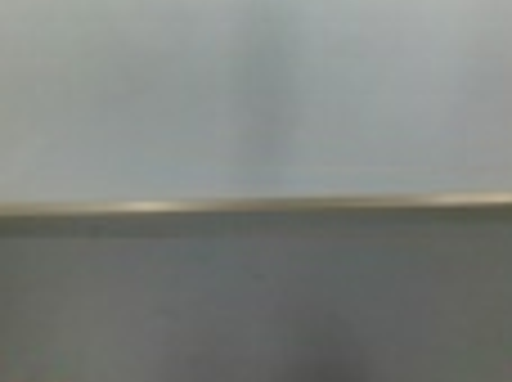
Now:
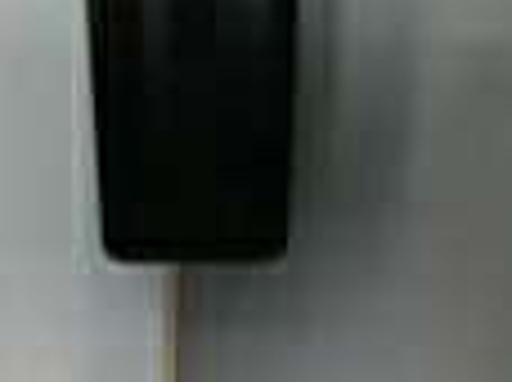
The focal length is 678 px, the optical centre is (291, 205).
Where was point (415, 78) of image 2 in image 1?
out of view
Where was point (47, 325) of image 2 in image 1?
out of view
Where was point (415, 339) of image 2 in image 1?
out of view
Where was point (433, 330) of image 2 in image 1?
out of view
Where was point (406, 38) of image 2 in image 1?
out of view
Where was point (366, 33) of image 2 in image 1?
out of view
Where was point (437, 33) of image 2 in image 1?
out of view
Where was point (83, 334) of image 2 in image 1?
out of view
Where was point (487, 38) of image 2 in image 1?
out of view
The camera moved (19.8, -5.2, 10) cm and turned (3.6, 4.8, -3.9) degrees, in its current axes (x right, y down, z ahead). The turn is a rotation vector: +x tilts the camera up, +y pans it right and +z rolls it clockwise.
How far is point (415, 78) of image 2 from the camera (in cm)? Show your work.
In image 1: out of view, so can't triangulate
Estimated depth ≈ 21.3 cm
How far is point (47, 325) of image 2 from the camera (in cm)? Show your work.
In image 1: out of view, so can't triangulate
Estimated depth ≈ 21.9 cm
